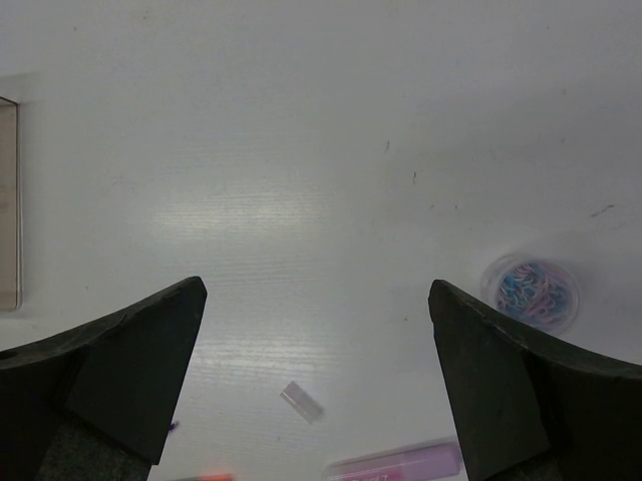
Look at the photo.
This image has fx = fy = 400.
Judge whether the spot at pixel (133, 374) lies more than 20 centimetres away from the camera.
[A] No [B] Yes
[A] No
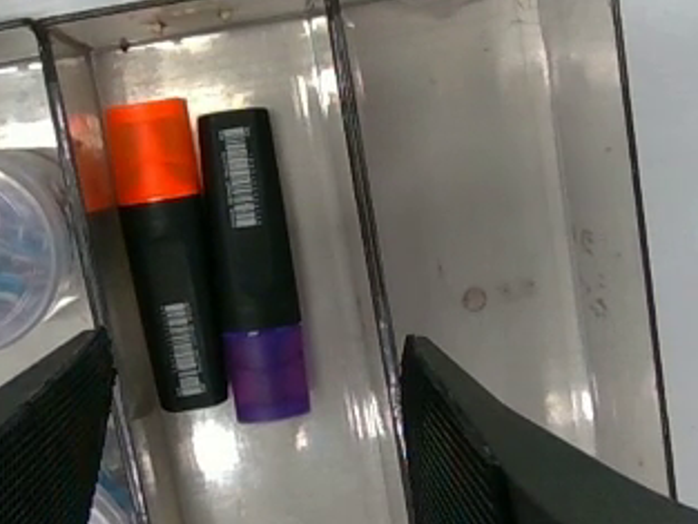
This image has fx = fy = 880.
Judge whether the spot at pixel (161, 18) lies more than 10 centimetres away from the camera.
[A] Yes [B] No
[A] Yes
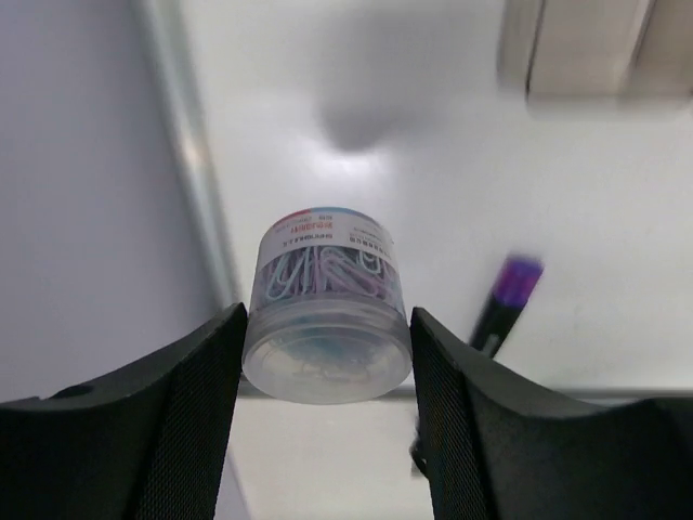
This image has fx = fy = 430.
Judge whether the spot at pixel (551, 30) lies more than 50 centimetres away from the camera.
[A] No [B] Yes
[A] No
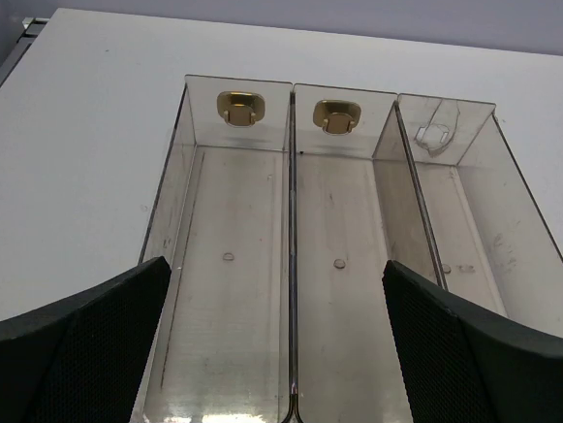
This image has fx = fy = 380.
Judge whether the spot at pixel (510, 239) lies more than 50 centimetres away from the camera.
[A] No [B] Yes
[A] No
